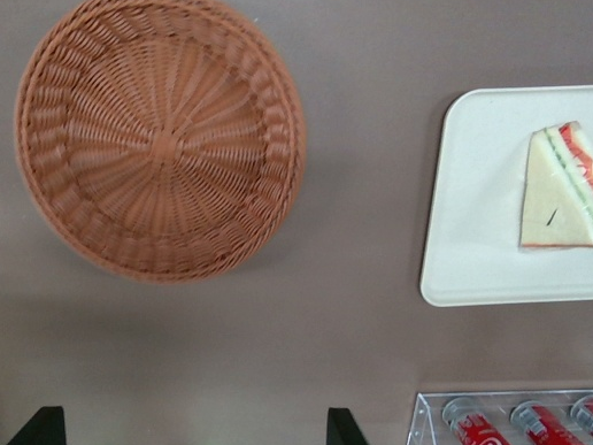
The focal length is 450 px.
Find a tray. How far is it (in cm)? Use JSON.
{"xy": [476, 265], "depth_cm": 56.9}
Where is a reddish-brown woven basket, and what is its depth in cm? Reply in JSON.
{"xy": [162, 133], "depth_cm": 48.5}
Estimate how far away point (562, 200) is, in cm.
47.7
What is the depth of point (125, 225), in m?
0.52
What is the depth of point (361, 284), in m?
0.58
